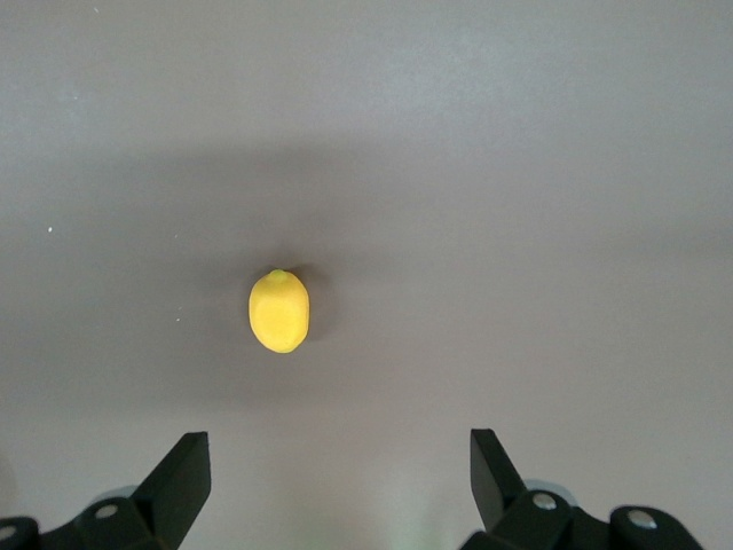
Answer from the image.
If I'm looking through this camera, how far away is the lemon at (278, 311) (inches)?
Roughly 17.6 inches.
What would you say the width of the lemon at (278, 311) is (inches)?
Roughly 2.4 inches.
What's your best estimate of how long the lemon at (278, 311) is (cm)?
Roughly 8.8 centimetres.
